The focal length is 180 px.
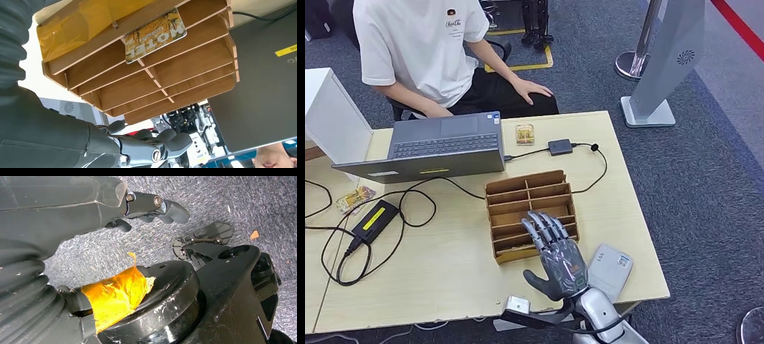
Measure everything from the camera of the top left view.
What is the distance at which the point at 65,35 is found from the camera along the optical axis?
19.9 centimetres

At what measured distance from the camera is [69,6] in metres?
0.203

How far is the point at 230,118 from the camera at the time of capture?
293 millimetres

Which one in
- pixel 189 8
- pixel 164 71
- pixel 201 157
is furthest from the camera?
pixel 201 157

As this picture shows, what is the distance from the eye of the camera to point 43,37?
0.687ft

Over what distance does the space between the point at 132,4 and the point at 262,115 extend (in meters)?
0.258

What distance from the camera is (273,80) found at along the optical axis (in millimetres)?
296

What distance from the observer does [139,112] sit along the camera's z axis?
0.313m

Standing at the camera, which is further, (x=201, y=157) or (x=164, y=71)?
(x=201, y=157)

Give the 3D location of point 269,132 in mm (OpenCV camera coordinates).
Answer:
(185, 74, 267)

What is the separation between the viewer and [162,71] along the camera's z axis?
0.255 m

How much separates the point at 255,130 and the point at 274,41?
0.573 ft

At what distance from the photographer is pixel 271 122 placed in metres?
0.271

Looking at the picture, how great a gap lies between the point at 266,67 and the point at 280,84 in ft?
0.124

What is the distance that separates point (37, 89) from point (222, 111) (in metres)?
0.404

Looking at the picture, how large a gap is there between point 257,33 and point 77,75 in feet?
1.115

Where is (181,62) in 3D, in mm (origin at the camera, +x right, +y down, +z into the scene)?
(46, -30, 248)

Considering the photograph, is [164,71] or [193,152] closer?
[164,71]

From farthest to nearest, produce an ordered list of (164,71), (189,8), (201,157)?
(201,157) → (164,71) → (189,8)

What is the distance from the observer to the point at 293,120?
26.3 cm

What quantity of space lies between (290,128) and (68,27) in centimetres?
33.4

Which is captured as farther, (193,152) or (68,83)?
(193,152)

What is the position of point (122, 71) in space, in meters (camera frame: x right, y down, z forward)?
(-0.033, -0.016, 0.223)
